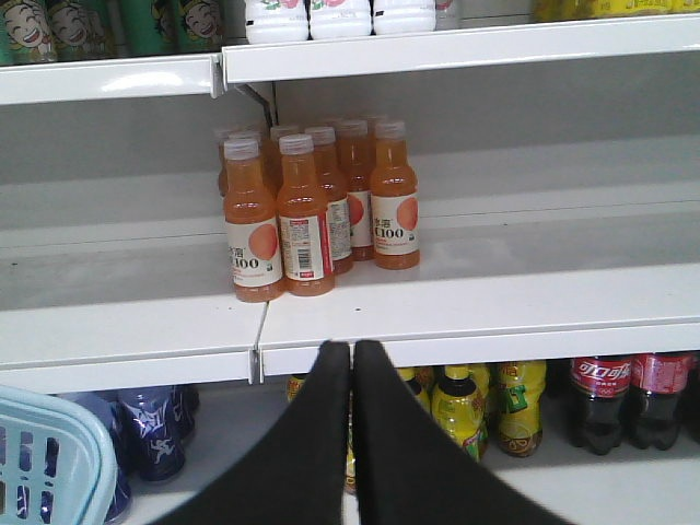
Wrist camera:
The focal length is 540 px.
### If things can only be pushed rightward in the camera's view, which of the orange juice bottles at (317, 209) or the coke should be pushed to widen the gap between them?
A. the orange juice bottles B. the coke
B.

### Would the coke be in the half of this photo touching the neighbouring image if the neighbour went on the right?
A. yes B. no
A.

